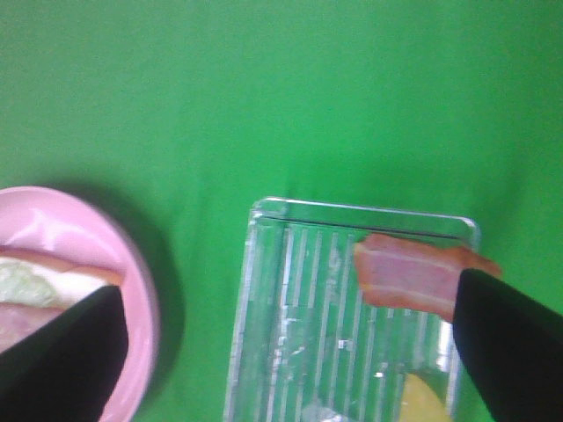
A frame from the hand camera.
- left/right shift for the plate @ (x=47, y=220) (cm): left 18
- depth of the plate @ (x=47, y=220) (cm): 35
